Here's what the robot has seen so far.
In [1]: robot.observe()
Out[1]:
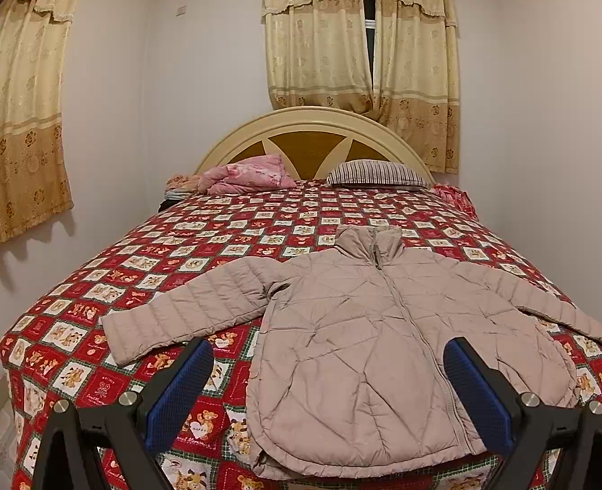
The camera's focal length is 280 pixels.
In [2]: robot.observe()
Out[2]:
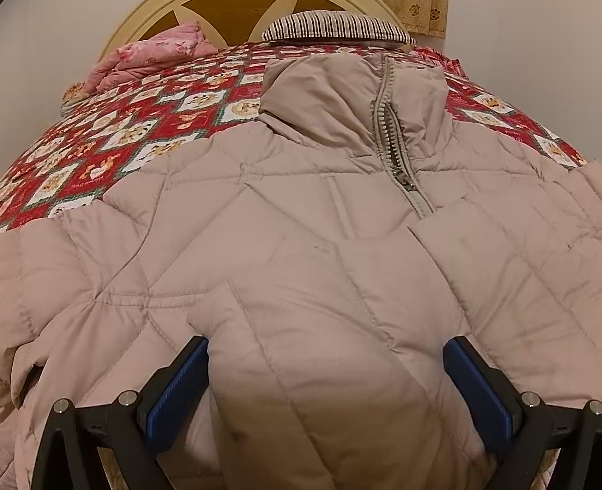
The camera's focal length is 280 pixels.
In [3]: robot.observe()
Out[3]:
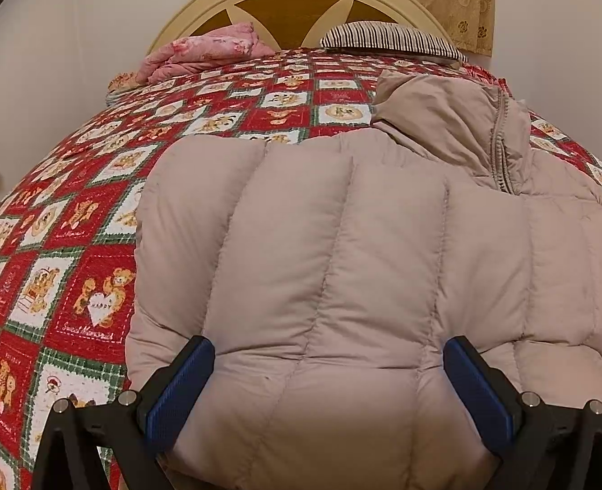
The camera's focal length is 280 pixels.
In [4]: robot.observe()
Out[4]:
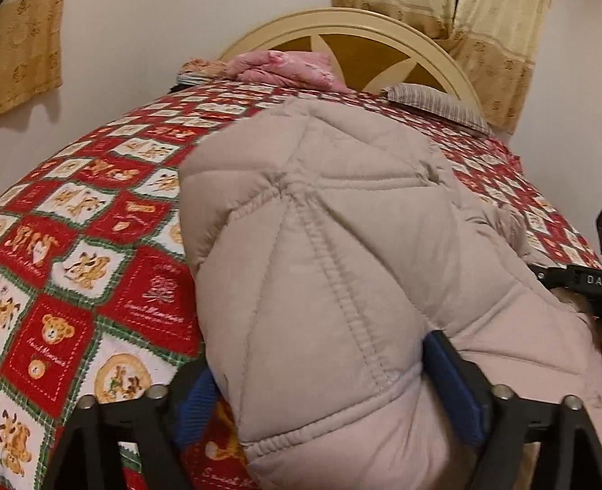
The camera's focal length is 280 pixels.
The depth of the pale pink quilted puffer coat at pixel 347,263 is 9.2 cm.
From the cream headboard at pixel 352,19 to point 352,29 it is 6.5 cm.
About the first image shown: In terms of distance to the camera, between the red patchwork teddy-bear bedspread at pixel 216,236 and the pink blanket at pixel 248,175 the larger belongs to the pink blanket.
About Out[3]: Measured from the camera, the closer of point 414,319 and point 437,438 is point 437,438.
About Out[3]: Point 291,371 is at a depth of 9.0 cm.
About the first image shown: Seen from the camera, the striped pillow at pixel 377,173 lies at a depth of 157.5 cm.
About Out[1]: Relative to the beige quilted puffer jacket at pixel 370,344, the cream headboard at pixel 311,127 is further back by 144.6 cm.
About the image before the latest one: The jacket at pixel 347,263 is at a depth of 10.0 cm.
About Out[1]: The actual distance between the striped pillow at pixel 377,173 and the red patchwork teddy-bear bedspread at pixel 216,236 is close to 106.5 cm.
